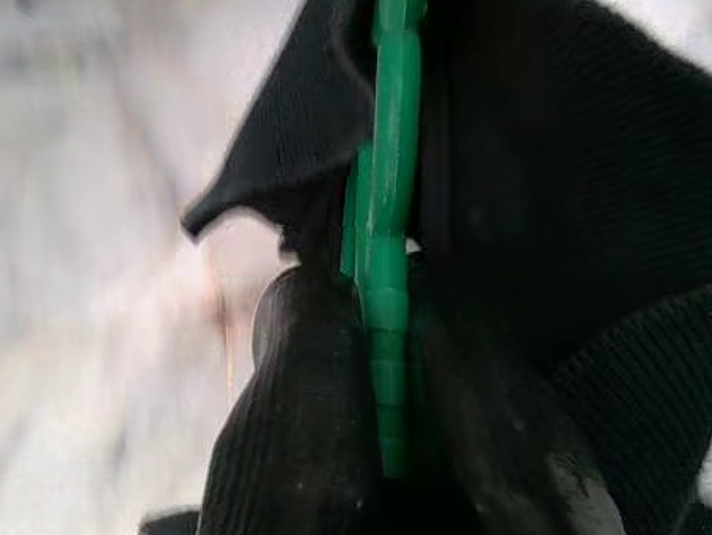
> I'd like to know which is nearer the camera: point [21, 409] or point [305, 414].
point [305, 414]
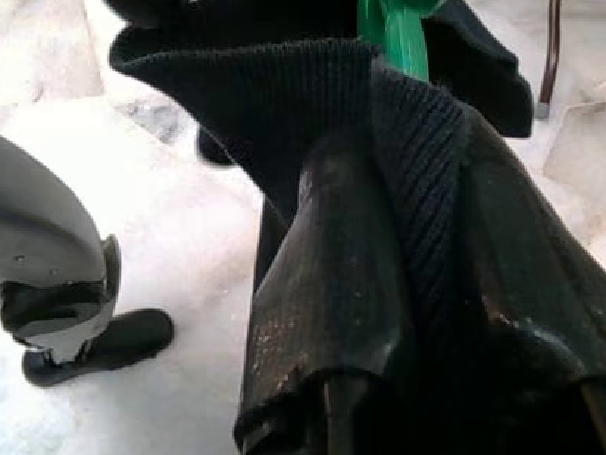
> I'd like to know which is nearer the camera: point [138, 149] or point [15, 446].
point [15, 446]
